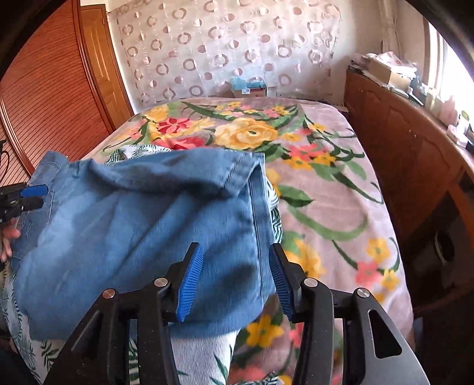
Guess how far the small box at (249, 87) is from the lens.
About 1416 mm.
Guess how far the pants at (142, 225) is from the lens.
About 155 mm.
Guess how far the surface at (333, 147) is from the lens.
About 652 mm.
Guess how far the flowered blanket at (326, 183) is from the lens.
About 531 mm.
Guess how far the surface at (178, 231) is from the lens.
About 145 mm.
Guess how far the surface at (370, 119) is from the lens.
About 1017 mm.
